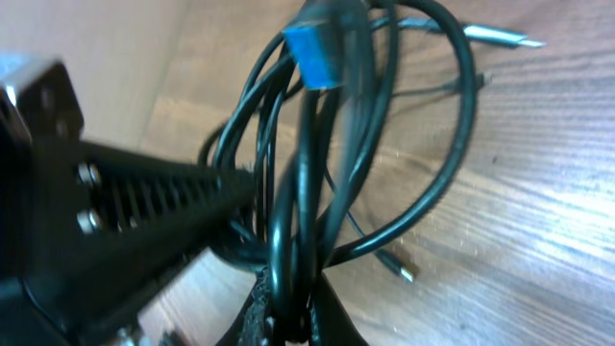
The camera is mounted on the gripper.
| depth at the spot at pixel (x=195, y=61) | 67 cm |
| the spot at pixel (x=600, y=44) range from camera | 24 cm |
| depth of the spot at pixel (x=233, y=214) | 13 cm |
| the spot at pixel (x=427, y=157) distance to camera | 30 cm |
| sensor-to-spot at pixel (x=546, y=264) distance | 23 cm |
